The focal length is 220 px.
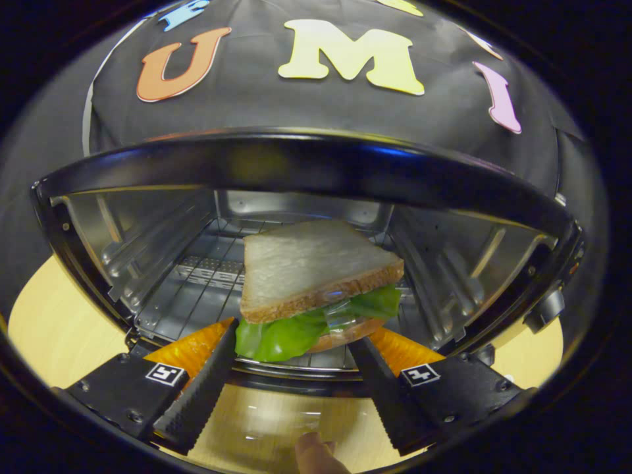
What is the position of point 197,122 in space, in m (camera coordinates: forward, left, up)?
(0.382, 0.275, 0.322)

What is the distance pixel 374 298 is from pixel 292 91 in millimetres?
477

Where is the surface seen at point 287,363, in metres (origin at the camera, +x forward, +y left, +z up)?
(0.123, 0.017, -0.101)

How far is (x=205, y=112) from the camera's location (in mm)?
369

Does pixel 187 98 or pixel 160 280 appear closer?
pixel 160 280

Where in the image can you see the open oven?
[289, 164]

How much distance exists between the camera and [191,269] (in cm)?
18.1

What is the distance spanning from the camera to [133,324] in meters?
0.111

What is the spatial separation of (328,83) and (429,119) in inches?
9.80

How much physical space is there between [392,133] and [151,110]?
24.69 inches

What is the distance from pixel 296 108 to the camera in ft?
1.257

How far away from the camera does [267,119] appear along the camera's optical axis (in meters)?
0.395

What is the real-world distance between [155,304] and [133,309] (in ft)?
0.089

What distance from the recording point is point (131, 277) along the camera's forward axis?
4.64 inches

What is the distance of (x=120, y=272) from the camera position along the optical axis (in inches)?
4.14

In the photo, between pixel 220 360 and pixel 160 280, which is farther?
pixel 160 280

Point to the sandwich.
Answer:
[320,283]

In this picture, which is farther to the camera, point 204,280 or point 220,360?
point 204,280

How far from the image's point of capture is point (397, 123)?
39.1 centimetres
